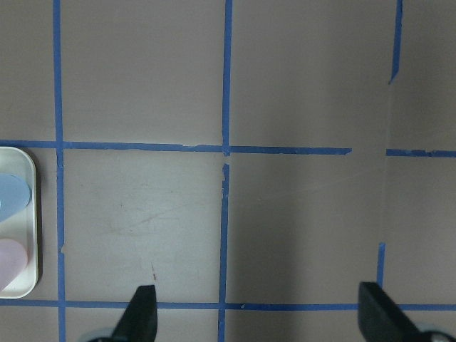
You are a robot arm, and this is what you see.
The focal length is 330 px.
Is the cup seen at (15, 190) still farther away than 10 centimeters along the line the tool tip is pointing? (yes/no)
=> yes
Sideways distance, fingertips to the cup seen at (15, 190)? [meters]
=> About 0.30 meters to the left.
